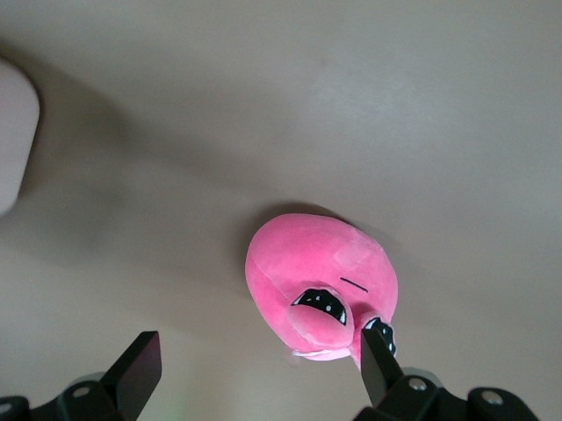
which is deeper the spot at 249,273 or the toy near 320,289 The spot at 249,273
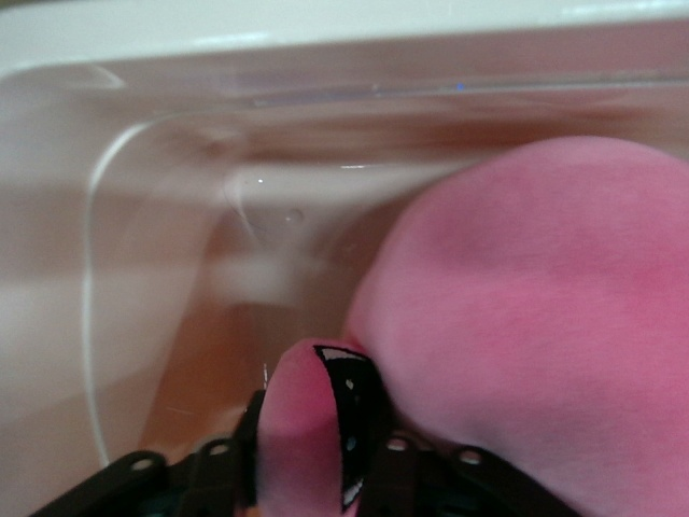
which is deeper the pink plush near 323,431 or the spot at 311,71 The pink plush near 323,431
